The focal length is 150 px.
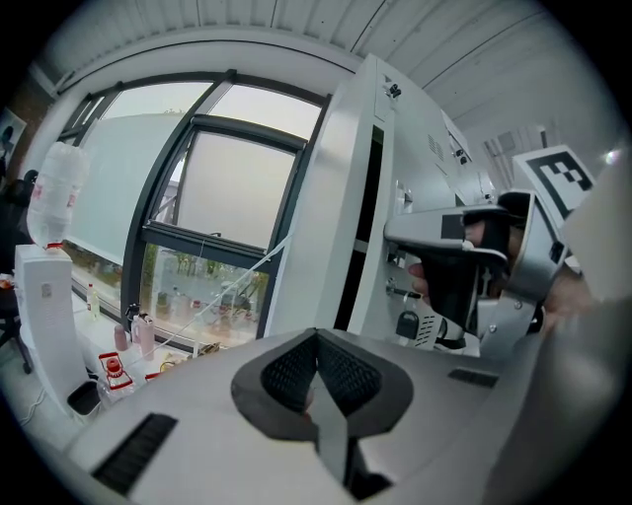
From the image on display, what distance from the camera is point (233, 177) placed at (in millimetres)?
884

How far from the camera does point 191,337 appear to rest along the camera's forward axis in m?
0.790

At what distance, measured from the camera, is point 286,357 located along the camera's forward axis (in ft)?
0.242

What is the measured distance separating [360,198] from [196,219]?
111.2 centimetres

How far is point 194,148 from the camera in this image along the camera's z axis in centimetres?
77.5

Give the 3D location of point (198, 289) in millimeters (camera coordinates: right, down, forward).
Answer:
(-794, 244, 866)

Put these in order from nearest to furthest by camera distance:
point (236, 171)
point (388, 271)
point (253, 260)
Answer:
point (388, 271), point (253, 260), point (236, 171)

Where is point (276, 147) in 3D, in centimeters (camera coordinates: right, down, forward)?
(-26.8, -75.5, 90.2)

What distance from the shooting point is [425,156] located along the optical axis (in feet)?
0.826

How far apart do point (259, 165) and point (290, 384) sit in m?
1.155

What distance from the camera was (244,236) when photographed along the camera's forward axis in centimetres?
94.3

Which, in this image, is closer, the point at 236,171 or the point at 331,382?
the point at 331,382

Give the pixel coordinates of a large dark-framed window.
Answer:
(228, 197)

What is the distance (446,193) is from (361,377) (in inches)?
16.54

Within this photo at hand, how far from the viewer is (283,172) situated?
95.7 cm

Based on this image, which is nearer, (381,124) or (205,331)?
(381,124)

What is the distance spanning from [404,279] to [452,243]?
103 mm

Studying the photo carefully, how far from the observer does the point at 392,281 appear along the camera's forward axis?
0.550 ft
